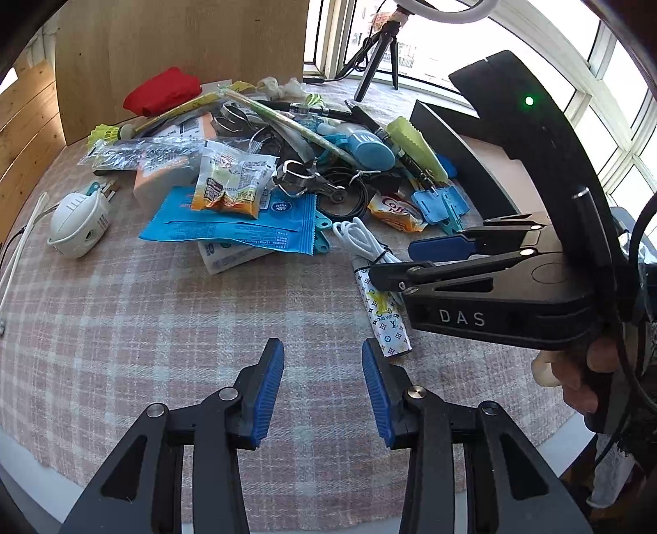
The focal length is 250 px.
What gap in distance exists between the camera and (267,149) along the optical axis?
20.6 centimetres

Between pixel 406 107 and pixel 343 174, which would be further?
pixel 406 107

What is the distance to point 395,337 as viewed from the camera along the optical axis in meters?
0.17

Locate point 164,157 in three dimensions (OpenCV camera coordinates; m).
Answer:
(-0.143, -0.108, 0.173)

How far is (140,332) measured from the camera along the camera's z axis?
0.15m

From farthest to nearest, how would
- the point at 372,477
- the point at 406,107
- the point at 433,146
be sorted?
1. the point at 406,107
2. the point at 433,146
3. the point at 372,477

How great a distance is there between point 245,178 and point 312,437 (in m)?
0.18

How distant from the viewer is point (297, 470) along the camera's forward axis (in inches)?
4.78

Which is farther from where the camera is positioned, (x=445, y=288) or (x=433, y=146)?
(x=433, y=146)

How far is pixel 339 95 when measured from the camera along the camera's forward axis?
373 mm

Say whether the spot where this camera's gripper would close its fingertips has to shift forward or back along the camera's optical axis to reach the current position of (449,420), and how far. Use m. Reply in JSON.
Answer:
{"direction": "back", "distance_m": 0.069}

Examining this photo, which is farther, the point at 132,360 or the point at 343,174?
the point at 343,174

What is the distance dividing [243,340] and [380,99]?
481 millimetres

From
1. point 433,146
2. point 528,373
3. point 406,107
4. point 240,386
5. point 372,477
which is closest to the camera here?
point 240,386

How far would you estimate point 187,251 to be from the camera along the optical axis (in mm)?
185

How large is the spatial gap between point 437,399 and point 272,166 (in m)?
0.18

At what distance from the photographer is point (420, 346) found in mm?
170

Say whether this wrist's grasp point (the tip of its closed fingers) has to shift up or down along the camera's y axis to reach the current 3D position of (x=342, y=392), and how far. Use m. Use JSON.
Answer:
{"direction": "down", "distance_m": 0.038}

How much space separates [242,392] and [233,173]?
15.6 cm

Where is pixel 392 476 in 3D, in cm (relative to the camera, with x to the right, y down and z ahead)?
(4.4, 12.9, 12.3)

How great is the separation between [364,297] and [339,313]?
21 mm

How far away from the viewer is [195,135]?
188mm

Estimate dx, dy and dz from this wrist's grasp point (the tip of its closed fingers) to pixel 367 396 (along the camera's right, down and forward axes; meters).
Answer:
(0.028, 0.042, 0.019)

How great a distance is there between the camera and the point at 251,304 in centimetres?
17.2

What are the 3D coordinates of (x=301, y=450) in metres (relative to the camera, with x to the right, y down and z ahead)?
(-0.014, 0.106, 0.129)

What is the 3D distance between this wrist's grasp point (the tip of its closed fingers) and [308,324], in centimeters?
4.1

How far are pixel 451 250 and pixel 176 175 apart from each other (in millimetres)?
217
